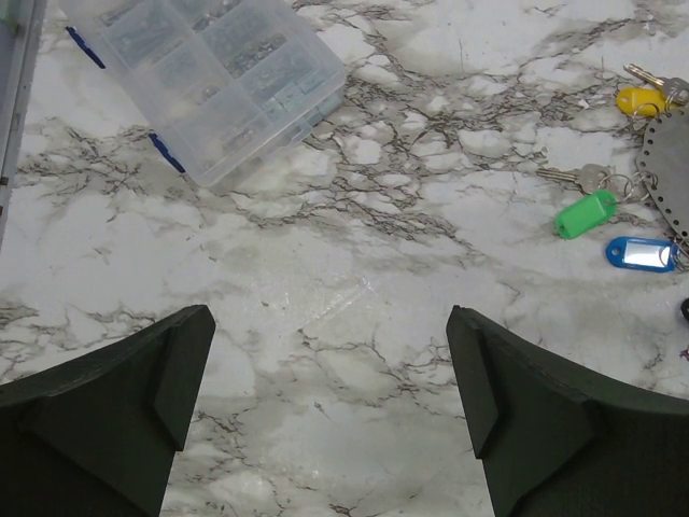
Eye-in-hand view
Compared with the spot now at the image centre, does the green key seen at (592, 210) slip out of the picture later or earlier when the camera turns right? Format: JSON
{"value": "later"}

Would a gripper nudging the perforated metal plate seen at (663, 156) straight to the image's vertical midline push it right or left? Format: JSON
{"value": "left"}

Scanning the photo from its right edge to its left, does the centre come after or before the green key seen at (592, 210)? Format: JSON
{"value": "after"}

